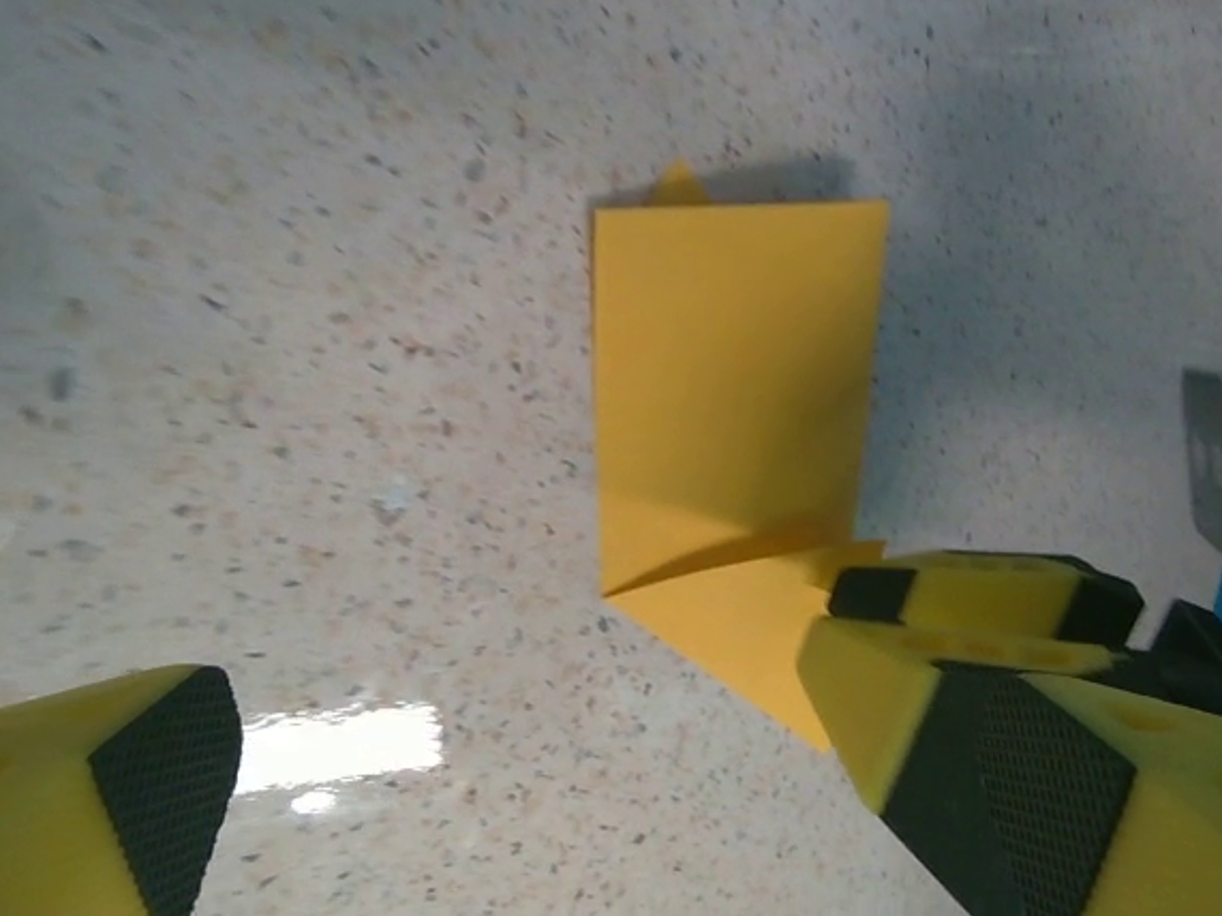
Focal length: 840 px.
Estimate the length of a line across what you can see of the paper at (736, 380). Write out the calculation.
Actual span: about 14.4 cm
Endpoints: (733, 689), (739, 207)
Span in pixels = sqrt((739 - 733)^2 + (689 - 207)^2) = 482 px
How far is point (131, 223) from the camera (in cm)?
13.6
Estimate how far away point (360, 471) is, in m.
0.169
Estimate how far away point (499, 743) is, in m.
0.203
